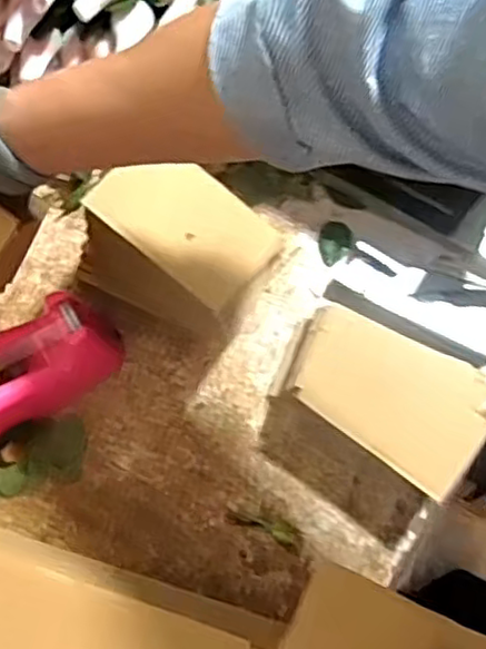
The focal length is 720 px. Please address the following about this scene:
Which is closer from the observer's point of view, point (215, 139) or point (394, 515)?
point (215, 139)

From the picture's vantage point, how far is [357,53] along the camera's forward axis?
32.1cm

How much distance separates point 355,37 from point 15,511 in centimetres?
48.9

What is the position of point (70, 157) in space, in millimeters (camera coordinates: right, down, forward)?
(-107, -103, 450)

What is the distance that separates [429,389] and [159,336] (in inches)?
9.63

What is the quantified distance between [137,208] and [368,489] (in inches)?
12.30

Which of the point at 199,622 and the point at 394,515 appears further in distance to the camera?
the point at 394,515

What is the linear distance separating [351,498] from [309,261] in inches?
8.76

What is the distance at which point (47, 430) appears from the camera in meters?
0.637

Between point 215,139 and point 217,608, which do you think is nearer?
point 215,139

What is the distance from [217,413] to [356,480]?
13.6 cm

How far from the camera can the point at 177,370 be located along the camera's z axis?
661 millimetres

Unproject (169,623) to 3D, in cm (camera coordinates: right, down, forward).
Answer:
(-5.5, 22.6, 54.2)

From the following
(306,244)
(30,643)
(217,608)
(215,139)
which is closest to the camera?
(215,139)

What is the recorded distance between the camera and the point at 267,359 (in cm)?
66.7

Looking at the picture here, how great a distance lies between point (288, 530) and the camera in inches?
24.53

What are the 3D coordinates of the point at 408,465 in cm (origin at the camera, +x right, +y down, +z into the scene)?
(13.1, 11.2, 57.1)

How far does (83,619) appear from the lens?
1.754ft

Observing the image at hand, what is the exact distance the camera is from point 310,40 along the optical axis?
0.327 m

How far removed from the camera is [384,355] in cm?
60.3

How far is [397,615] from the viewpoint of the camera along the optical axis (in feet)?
1.476

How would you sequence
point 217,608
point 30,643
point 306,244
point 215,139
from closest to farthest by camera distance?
point 215,139 < point 30,643 < point 217,608 < point 306,244

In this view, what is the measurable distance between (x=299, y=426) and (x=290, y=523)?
8.5 centimetres
